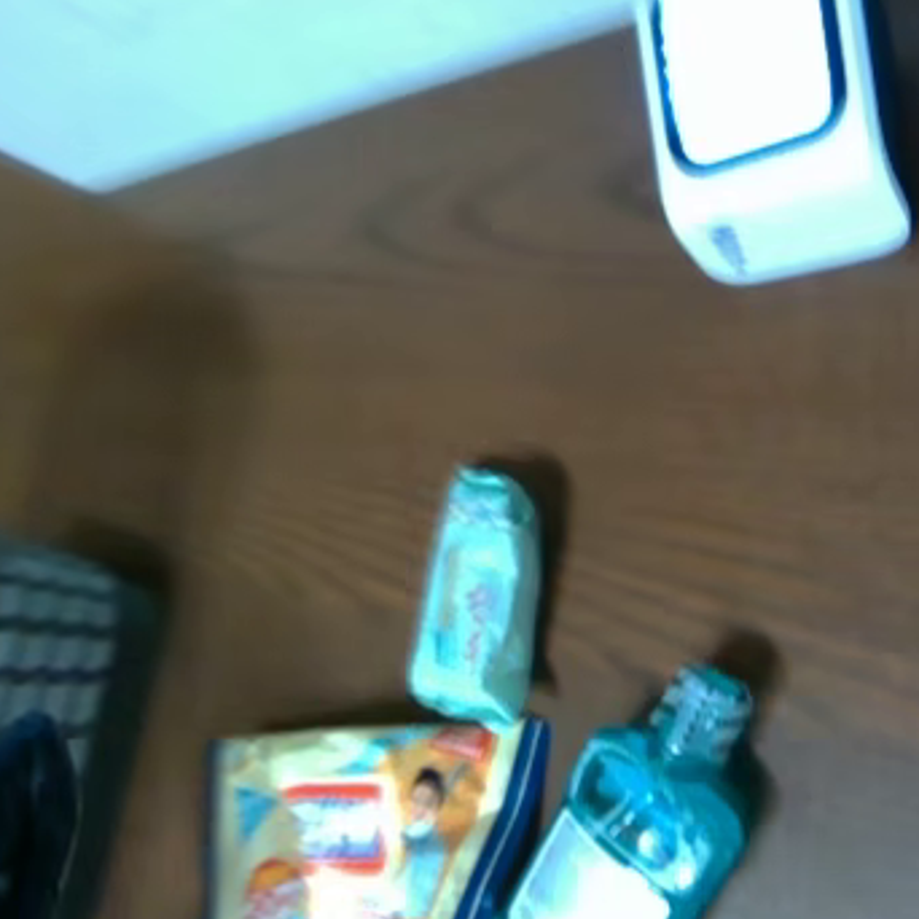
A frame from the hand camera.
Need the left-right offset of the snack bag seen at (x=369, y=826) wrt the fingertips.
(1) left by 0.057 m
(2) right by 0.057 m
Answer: 1
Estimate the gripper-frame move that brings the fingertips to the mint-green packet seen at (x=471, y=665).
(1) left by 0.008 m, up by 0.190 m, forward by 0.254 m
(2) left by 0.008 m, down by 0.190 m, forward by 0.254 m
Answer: 2
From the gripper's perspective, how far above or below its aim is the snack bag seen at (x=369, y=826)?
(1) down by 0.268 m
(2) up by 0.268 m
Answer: 1
